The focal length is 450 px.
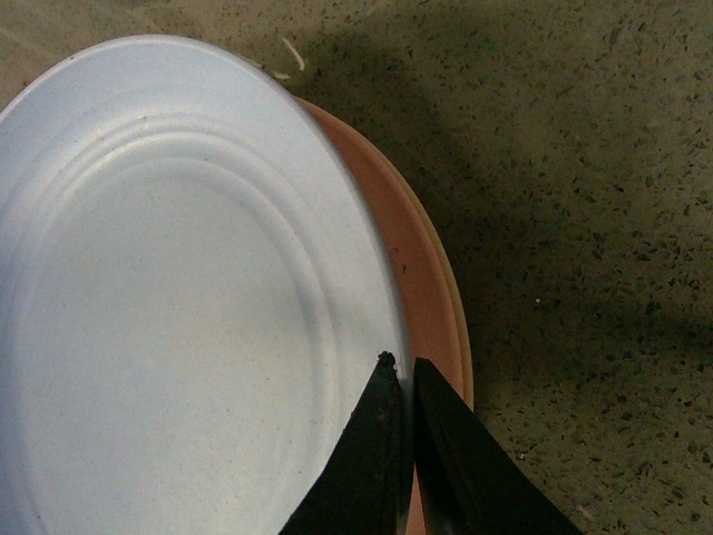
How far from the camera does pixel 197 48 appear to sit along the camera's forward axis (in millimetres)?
128

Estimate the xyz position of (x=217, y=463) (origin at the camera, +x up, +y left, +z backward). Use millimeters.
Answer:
(-58, 42, -134)

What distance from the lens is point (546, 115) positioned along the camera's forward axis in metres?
0.147

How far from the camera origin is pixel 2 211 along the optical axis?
0.178m

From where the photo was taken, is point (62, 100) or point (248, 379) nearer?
point (248, 379)

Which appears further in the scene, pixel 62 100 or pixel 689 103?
pixel 62 100

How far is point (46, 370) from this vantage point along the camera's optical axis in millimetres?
171

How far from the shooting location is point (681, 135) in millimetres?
128

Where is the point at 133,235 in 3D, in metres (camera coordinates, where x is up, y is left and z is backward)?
(0.013, 0.080, -0.158)

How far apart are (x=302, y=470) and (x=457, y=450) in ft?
0.222

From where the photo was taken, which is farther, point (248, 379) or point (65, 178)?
point (65, 178)

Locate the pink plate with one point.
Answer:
(429, 279)

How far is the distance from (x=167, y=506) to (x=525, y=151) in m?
0.165

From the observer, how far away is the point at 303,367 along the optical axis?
0.416ft

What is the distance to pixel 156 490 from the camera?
5.64 inches

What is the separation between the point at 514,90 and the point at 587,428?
11.3 cm

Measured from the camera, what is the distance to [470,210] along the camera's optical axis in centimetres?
15.5

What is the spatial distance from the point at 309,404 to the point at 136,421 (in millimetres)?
67
